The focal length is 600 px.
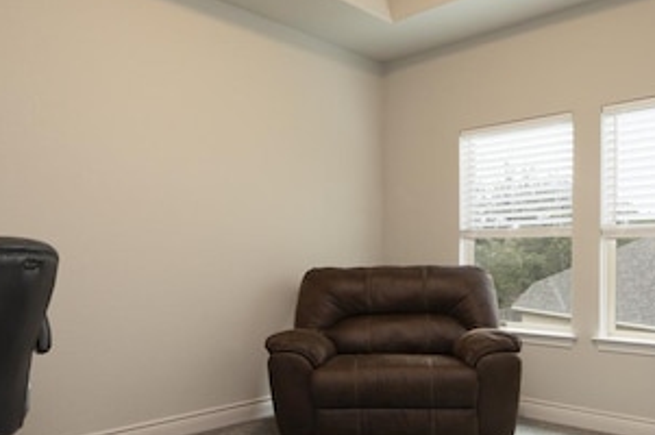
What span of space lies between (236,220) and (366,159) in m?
1.38

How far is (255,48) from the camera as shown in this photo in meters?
4.23

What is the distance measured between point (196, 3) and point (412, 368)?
2.62 metres

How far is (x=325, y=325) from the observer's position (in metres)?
3.95

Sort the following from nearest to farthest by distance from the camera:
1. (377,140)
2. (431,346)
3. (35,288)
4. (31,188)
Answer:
1. (35,288)
2. (31,188)
3. (431,346)
4. (377,140)

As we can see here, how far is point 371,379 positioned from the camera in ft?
10.8

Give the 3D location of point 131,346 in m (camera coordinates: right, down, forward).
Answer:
(-1.12, 0.76, 3.49)

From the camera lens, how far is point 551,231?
13.1 feet

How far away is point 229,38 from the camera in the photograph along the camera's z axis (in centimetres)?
409

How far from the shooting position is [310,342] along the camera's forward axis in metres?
3.48

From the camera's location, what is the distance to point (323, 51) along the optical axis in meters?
4.68

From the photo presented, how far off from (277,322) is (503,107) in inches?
88.0

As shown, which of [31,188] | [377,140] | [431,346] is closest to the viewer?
[31,188]

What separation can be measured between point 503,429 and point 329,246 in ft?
6.43

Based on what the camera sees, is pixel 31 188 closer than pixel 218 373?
Yes

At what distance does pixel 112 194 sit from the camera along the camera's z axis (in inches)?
137

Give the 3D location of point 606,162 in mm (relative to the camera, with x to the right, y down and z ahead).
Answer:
(1790, -349, 3724)

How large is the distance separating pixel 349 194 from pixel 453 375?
1.95 m

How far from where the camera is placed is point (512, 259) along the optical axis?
4.27 meters

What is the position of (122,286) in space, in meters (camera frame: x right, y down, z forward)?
(-1.16, 0.40, 3.48)

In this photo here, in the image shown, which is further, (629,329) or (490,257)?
(490,257)

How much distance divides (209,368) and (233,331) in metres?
0.29

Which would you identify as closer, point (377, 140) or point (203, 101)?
point (203, 101)
